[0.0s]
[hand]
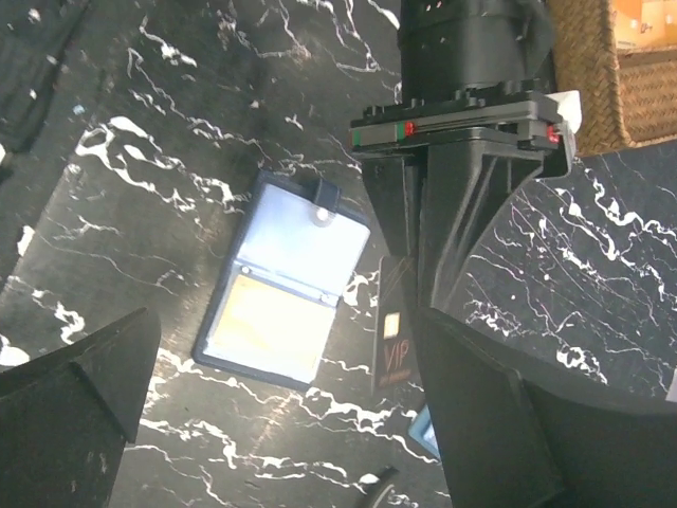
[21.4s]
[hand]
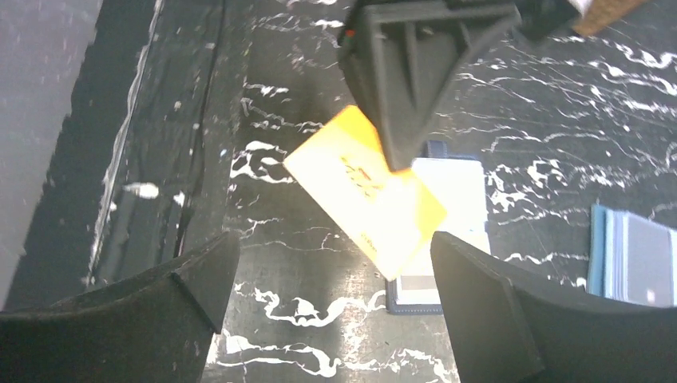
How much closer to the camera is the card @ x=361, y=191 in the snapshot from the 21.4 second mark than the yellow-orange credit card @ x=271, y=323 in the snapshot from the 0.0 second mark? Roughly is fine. 17cm
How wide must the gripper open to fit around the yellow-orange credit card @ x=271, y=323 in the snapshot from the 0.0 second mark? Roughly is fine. 6cm
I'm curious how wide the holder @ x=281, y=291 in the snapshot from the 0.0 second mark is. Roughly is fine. 10cm
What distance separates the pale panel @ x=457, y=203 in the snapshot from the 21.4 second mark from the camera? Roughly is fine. 33cm
